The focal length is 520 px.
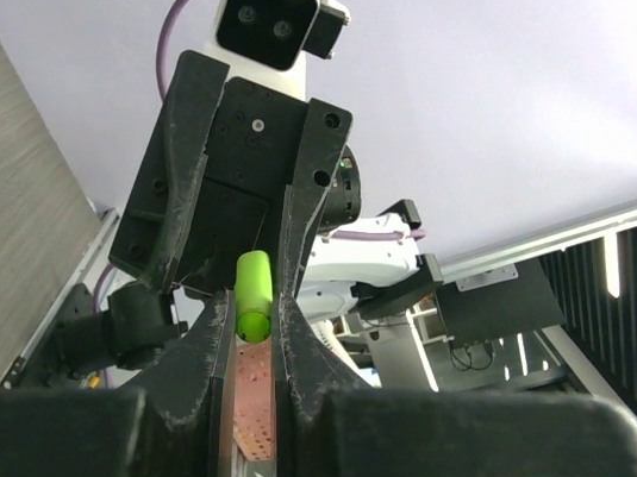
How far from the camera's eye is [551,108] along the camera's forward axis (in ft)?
2.625

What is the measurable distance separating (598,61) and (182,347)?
839 mm

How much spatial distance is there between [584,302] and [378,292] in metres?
4.353

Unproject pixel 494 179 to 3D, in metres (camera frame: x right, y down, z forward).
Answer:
(0.272, -0.093, 0.845)

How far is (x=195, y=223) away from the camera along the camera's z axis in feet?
0.754

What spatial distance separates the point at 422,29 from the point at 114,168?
0.484 metres

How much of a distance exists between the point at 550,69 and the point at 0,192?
2.427 feet

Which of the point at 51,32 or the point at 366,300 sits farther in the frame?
the point at 51,32

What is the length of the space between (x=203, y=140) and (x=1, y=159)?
18.40 inches

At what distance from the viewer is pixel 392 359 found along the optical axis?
120.6 centimetres

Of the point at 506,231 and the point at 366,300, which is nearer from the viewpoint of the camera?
the point at 366,300

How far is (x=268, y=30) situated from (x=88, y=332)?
0.407 m

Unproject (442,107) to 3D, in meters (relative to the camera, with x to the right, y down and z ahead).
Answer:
(0.177, -0.190, 0.777)

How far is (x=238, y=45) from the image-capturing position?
0.254 metres

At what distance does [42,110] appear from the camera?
70.4cm

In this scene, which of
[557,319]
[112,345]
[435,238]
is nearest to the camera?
[112,345]

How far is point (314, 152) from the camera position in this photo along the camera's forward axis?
8.82 inches

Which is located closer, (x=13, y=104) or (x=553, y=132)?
(x=13, y=104)

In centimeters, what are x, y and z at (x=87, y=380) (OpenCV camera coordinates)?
(-26.5, 16.3, 56.0)

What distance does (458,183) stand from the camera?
0.841m

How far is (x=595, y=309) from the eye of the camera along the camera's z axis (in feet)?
13.885

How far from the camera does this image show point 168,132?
19.7 cm

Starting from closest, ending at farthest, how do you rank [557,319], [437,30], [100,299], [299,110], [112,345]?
[299,110] < [112,345] < [100,299] < [437,30] < [557,319]
